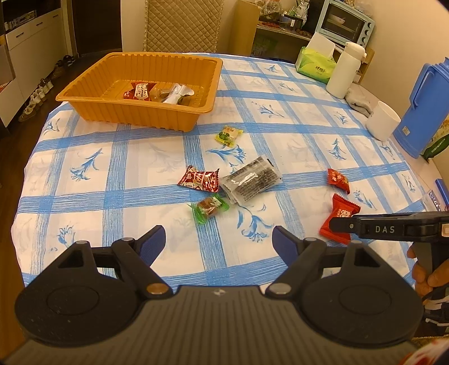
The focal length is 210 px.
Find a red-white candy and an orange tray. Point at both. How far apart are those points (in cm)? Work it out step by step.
Red-white candy: at (200, 179), depth: about 26.6 cm
Orange tray: at (93, 108), depth: about 28.7 cm
Difference across the image: about 21.8 cm
Depth difference = 28.7 - 26.6 = 2.1 cm
Total distance = sqrt(difference across the image^2 + depth difference^2) = sqrt(21.8^2 + 2.1^2) = 21.9 cm
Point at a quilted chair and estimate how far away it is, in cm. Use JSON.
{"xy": [182, 25], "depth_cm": 92.1}
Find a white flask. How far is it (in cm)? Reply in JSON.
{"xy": [346, 70], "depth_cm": 46.3}
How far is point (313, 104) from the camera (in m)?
0.47
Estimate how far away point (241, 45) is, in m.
1.03
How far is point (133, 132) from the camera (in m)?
0.32
